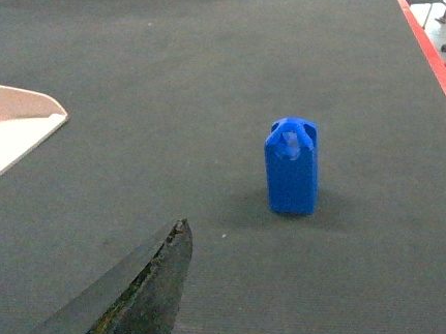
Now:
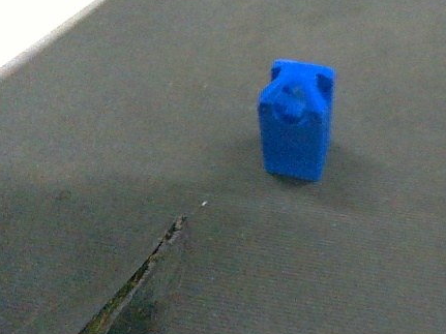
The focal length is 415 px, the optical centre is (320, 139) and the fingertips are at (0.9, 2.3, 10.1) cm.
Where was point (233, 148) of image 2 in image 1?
[243, 198]
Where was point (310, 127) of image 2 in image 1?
[304, 161]
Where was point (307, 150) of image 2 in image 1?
[303, 184]
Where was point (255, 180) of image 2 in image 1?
[262, 217]
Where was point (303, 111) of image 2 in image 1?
[297, 151]
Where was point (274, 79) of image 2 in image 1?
[274, 129]
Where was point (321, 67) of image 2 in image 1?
[307, 121]
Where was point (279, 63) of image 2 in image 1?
[277, 121]
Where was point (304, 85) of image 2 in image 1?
[297, 128]
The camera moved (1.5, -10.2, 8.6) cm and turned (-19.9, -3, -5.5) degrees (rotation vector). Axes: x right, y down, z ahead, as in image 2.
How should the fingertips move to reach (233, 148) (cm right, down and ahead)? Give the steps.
Same point in image 1: (243, 198)
Lens distortion: small
Without the rotation = (243, 198) rotated by (19.9, 3, 5.5) degrees = (266, 46)
Shift in y = 46 - 148 = -102 px
Pixels from centre = 46 - 139 = -93 px
Depth = (focal length * move down - pixels from centre * move ahead) / shift = (415 * (-10.2) - (-93) * 8.6) / (-102) = (-4233 - (-799.8)) / (-102) = -3433.2 / (-102) = 33.7 cm
Right of the camera = (x - centre x) * depth / focal length = (233 - 320) * 33.7 / 415 = -7.1 cm
Down from the camera = (y - centre y) * depth / focal length = (148 - 139) * 33.7 / 415 = 0.7 cm
Offset = (right, down, depth) - fingertips = (-7.1, 0.7, 33.7) - (0.9, 2.3, 10.1) = (-8.0, -1.6, 23.6) cm
Would closing now pinch that exact spot? no
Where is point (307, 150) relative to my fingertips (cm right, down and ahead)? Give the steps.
Same point in image 1: (303, 184)
Lens distortion: small
Without the rotation = (303, 184) rotated by (19.9, 3, 5.5) degrees = (328, 37)
Shift in y = 37 - 150 = -113 px
Pixels from centre = 37 - 139 = -102 px
Depth = (focal length * move down - pixels from centre * move ahead) / shift = (415 * (-10.2) - (-102) * 8.6) / (-113) = (-4233 - (-877.2)) / (-113) = -3355.8 / (-113) = 29.7 cm
Right of the camera = (x - centre x) * depth / focal length = (307 - 320) * 29.7 / 415 = -0.9 cm
Down from the camera = (y - centre y) * depth / focal length = (150 - 139) * 29.7 / 415 = 0.8 cm
Offset = (right, down, depth) - fingertips = (-0.9, 0.8, 29.7) - (0.9, 2.3, 10.1) = (-1.8, -1.5, 19.6) cm
Would closing now pinch that exact spot? no
